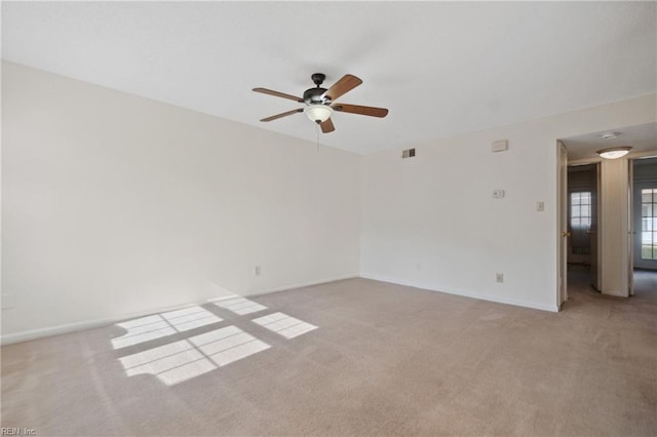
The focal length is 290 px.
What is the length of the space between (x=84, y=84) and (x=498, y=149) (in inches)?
194

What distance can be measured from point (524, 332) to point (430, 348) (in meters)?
1.12

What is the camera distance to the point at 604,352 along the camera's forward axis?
248 centimetres

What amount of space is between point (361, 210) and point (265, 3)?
4.36 metres

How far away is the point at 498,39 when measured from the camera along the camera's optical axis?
2.12 meters

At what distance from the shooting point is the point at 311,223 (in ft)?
16.5

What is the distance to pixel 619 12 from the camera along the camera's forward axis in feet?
6.03

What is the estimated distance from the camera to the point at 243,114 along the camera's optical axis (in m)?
3.76

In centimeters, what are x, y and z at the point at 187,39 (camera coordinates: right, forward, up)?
(-105, 218, 133)

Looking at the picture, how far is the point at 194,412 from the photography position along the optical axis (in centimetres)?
170

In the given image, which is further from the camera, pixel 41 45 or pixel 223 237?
pixel 223 237

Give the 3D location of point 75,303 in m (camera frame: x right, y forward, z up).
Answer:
(-2.50, 2.89, -0.84)

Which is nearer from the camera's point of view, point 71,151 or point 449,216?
point 71,151

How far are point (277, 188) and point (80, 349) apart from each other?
2.91 metres

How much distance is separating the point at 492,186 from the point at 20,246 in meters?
5.35

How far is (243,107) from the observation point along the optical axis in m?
3.51

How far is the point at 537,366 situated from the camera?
7.38 feet

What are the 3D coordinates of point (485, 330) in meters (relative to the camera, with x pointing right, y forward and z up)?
(1.59, 2.97, -1.14)

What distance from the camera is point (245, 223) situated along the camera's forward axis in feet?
13.7

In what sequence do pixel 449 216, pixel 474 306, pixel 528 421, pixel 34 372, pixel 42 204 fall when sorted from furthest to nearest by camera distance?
pixel 449 216, pixel 474 306, pixel 42 204, pixel 34 372, pixel 528 421

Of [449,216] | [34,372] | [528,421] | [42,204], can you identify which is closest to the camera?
[528,421]

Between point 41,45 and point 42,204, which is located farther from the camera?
point 42,204

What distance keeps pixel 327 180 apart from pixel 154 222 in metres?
2.86
